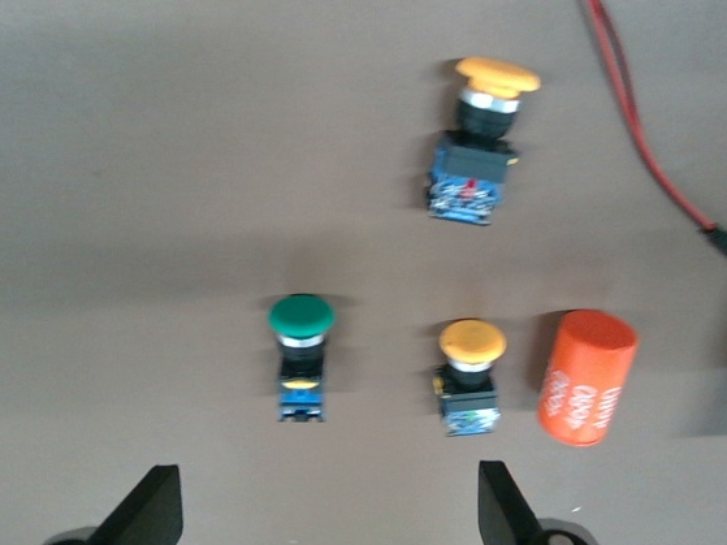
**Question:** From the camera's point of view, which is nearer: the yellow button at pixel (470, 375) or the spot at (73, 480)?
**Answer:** Going with the yellow button at pixel (470, 375).

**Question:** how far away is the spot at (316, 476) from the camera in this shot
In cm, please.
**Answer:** It's about 39.7 cm away.

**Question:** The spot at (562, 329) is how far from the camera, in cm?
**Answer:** I'd say 31.7 cm.

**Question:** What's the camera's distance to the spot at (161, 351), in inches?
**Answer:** Approximately 13.0 in.

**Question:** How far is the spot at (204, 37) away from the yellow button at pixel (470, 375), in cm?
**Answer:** That's roughly 24.1 cm.

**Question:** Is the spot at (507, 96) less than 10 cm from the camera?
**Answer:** no

